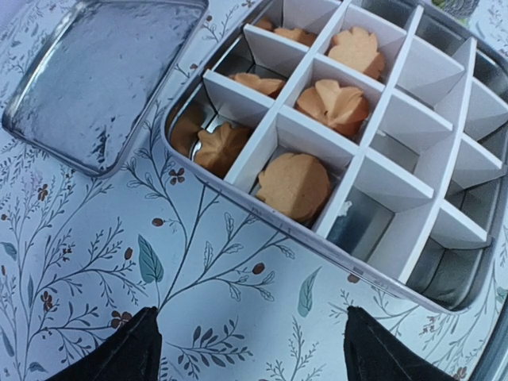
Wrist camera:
[INFO] the tan leaf-shaped cookie near (355, 45) axial distance ahead of gripper: 4 inches.
[INFO] the metal tray near (409, 220) distance from fingertips: 4 inches.
[INFO] the tan leaf-shaped cookie near (355, 45) offset above or below gripper aim (wrist camera): Up 4 inches.
